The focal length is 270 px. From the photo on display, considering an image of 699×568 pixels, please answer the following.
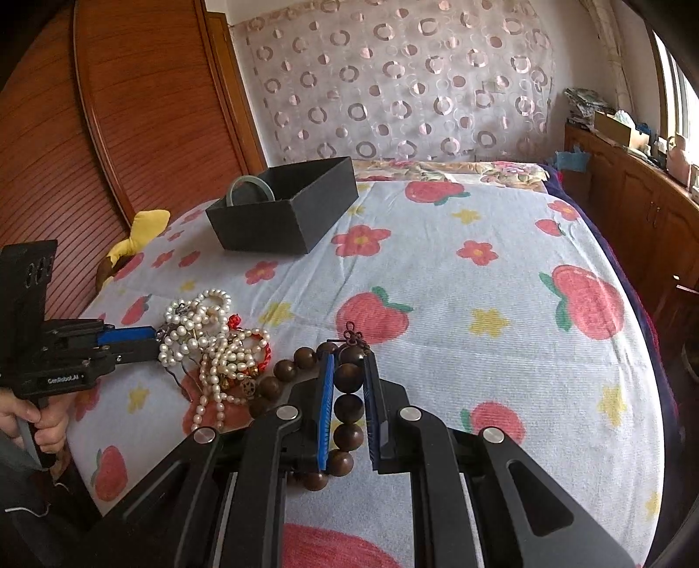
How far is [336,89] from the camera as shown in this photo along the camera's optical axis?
5.207ft

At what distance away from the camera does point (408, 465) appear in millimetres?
64

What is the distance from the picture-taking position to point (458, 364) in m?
0.14

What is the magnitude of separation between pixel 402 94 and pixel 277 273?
1.94m

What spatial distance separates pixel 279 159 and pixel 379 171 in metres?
1.35

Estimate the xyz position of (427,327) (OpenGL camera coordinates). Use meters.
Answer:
(0.049, -0.020, -0.163)

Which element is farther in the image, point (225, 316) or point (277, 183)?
point (277, 183)

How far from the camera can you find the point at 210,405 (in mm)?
146

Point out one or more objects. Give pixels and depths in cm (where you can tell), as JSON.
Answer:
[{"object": "dark wooden bead bracelet", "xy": [347, 409]}, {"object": "green bangle", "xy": [249, 188]}, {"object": "white sheet", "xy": [481, 306], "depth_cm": 16.5}, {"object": "yellow plush toy", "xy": [140, 227], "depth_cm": 57.7}]

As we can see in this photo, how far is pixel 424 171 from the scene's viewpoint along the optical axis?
1.11 meters

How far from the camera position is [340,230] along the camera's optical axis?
272mm

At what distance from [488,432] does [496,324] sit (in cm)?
10.4

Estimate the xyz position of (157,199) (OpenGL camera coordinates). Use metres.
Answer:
(-0.731, 0.362, -0.790)

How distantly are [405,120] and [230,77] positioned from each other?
4.748ft

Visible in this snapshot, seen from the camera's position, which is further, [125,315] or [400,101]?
[400,101]

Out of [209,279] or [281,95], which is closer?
[209,279]

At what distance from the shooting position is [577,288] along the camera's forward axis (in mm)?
154

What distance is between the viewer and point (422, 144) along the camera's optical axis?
5.712 ft
